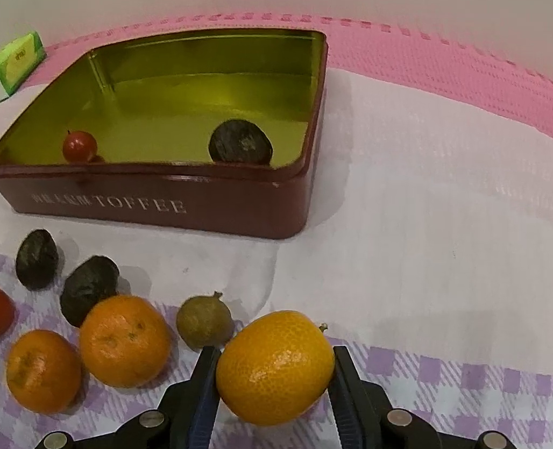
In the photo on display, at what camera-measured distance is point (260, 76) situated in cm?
28.2

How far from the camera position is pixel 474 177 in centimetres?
20.9

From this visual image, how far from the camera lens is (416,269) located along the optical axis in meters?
0.167

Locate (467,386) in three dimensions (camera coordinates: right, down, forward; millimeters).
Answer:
(95, 75, 128)

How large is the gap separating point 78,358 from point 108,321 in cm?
3.8

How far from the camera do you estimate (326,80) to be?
280mm

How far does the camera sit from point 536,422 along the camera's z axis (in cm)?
11.1

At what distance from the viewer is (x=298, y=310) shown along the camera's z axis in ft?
0.510

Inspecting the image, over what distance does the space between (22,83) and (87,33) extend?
142 millimetres

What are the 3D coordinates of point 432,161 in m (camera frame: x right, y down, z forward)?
(0.111, -0.048, 0.217)

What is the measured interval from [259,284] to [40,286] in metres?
0.135

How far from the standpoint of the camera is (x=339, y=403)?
3.48 inches

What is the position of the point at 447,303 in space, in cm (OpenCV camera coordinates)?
(9.0, 3.9, 15.5)

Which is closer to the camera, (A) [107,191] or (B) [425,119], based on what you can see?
(A) [107,191]

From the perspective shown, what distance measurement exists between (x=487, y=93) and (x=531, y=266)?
21.2 cm

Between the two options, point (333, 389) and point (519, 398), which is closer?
point (333, 389)

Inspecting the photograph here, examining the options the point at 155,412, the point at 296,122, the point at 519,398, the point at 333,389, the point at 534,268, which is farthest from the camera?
the point at 296,122

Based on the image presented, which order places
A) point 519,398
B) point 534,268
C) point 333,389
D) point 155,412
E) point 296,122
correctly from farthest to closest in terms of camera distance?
point 296,122
point 534,268
point 519,398
point 333,389
point 155,412

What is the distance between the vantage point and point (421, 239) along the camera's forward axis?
0.586 ft

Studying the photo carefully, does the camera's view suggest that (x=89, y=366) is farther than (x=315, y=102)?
No

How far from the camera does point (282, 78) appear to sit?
278 mm

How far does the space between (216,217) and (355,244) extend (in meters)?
0.076

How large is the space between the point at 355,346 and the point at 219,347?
0.063m
